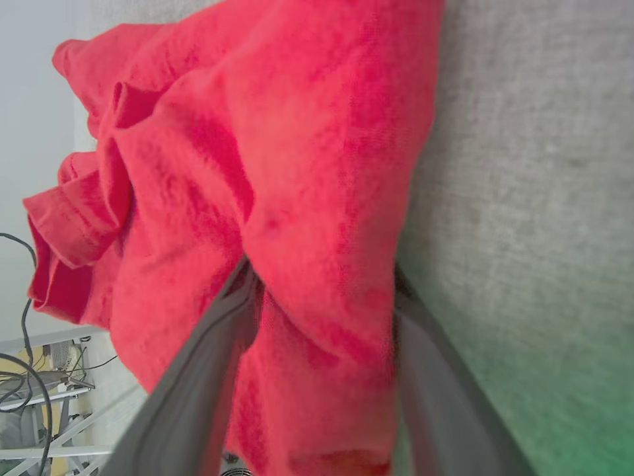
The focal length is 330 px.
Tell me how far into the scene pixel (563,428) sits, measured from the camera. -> 6.2 centimeters.
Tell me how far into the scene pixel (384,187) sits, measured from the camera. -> 7.2 centimeters.
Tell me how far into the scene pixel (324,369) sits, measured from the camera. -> 8.8 centimeters.
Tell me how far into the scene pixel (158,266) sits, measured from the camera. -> 13.6 centimeters.
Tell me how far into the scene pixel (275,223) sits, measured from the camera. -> 8.6 centimeters.
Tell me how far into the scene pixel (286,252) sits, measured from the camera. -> 8.4 centimeters.
